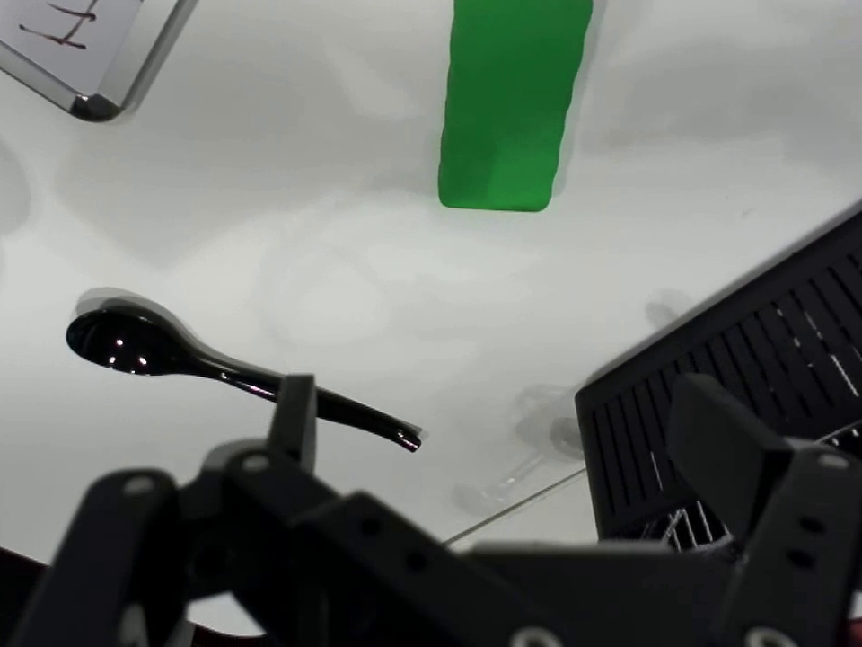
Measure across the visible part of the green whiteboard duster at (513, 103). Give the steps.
Real size ≈ 5.4 cm
Opposite edges: (447, 97), (569, 108)
Apparent size = √((569 − 447)² + (108 − 97)²) = 122 px
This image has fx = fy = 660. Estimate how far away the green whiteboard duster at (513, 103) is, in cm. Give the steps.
Distance = focal length × real size ÷ apparent size = 660 × 5.4 ÷ 122 = 29.2 cm
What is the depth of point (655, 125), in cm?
31.2
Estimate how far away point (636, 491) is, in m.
0.354
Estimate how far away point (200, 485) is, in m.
0.117
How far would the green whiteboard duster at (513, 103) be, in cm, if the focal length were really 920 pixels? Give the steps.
Distance = focal length × real size ÷ apparent size = 920 × 5.4 ÷ 122 = 40.7 cm
